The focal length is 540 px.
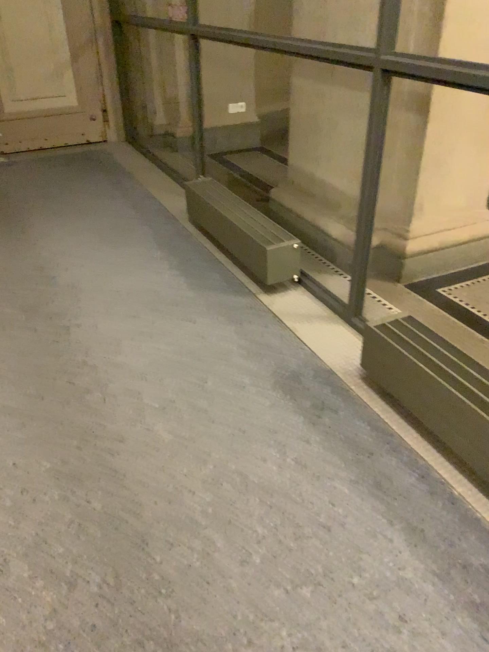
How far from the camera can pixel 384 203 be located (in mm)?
2945

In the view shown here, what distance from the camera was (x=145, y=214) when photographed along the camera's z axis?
389cm

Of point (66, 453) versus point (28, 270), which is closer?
point (66, 453)

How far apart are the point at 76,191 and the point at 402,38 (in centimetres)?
279

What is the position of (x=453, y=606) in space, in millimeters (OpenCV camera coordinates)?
(549, 751, 1411)

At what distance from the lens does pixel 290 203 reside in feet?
11.4

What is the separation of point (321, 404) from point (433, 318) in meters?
0.56

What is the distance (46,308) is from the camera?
9.07 ft

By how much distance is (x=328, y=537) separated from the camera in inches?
62.6

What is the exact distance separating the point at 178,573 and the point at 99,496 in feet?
1.27

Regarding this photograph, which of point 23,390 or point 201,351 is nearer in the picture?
point 23,390

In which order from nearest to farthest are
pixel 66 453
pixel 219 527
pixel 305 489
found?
pixel 219 527 < pixel 305 489 < pixel 66 453

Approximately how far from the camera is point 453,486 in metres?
1.73

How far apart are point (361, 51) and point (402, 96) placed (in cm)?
59

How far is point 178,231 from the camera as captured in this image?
11.9 feet

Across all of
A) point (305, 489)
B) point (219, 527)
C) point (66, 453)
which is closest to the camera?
point (219, 527)

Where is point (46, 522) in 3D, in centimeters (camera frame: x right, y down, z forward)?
(-60, 62, 165)

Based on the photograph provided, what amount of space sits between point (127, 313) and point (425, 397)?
1.52 meters

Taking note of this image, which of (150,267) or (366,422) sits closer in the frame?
(366,422)

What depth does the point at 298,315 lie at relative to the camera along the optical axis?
8.72 feet

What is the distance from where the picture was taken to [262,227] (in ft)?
9.59

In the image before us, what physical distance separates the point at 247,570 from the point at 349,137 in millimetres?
2215

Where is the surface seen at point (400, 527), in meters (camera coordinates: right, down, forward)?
(0.47, 0.62, 1.61)
